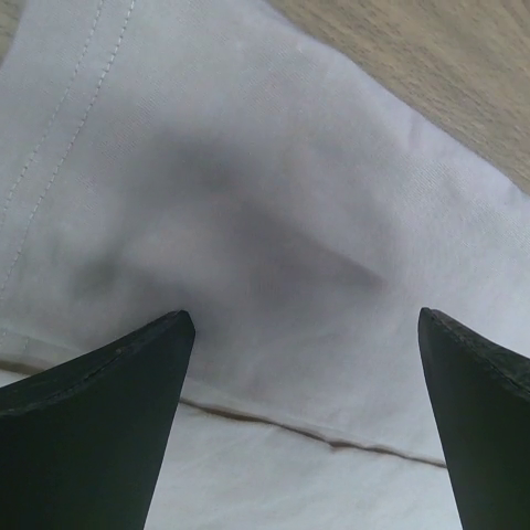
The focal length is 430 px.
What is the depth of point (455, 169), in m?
0.160
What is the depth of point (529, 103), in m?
0.159
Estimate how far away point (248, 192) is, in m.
0.143
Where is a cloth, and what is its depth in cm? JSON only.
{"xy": [171, 154], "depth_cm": 13.3}
